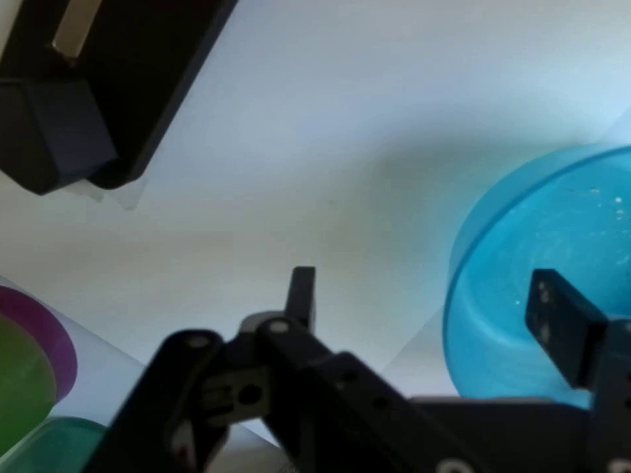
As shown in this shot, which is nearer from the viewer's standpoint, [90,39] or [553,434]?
[553,434]

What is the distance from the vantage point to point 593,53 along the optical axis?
17.1cm

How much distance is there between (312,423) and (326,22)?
14.2cm

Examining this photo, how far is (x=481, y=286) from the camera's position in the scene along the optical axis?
0.688 ft

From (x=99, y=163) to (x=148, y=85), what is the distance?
34 mm

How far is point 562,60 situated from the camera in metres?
0.173

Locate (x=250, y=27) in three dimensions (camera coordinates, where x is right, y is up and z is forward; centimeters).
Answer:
(-2.4, 7.9, 18.2)

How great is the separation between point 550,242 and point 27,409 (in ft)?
0.810

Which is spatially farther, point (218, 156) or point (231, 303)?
point (231, 303)

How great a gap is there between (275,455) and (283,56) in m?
0.203

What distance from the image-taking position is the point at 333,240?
209mm

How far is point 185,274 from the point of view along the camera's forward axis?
22.5 cm

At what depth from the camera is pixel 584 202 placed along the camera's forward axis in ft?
0.623

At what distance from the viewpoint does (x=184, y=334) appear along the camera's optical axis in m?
0.113

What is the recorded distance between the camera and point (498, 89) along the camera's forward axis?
0.587ft

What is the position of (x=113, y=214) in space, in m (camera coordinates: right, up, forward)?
(-0.090, 0.010, 0.218)

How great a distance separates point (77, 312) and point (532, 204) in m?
0.216

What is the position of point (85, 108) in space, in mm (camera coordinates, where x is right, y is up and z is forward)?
(-83, 46, 177)

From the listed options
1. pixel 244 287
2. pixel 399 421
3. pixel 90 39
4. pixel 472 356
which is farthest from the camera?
pixel 244 287

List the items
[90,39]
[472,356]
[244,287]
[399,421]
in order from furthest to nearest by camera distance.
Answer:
[244,287] → [472,356] → [90,39] → [399,421]

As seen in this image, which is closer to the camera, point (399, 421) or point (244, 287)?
point (399, 421)

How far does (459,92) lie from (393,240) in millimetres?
65

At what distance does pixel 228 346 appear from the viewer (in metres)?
0.121
